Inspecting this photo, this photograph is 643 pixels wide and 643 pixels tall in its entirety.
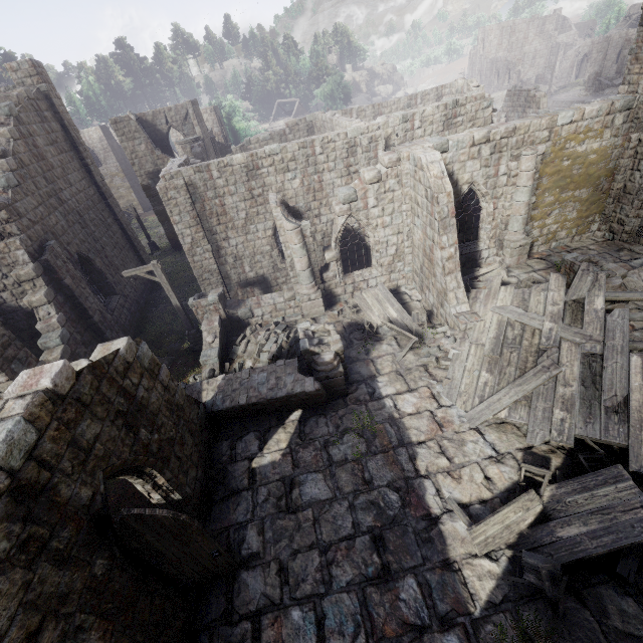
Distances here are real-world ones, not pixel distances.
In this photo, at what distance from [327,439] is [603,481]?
22.0 feet

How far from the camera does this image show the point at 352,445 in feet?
31.8

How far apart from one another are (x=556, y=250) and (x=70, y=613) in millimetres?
20414

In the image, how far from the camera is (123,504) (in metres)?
10.1

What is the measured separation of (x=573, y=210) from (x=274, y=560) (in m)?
18.6

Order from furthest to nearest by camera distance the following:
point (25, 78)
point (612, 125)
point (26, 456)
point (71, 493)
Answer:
point (25, 78) → point (612, 125) → point (71, 493) → point (26, 456)

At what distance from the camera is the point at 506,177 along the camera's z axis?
1373 centimetres

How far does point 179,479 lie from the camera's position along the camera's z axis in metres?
8.07

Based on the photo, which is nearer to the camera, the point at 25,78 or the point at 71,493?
the point at 71,493

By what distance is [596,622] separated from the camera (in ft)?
19.6

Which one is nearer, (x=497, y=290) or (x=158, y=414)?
(x=158, y=414)

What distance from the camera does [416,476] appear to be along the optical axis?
28.3ft

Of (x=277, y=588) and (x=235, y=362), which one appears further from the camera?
(x=235, y=362)

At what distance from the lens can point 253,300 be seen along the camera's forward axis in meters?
15.7

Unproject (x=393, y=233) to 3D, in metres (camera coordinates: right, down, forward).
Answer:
(3.20, -3.92, 14.34)

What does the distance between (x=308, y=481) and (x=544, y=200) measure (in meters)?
15.5

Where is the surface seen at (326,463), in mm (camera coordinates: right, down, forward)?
(132, 4152, 9391)

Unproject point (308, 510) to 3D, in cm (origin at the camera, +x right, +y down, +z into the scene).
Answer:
(-33, 498, 845)

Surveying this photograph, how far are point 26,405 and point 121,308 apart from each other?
15.3 meters

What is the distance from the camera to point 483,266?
52.3 feet

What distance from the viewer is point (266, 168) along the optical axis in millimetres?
15445

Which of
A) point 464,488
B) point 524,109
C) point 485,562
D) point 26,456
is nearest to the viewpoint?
point 26,456

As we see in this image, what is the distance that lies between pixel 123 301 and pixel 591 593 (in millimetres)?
21795
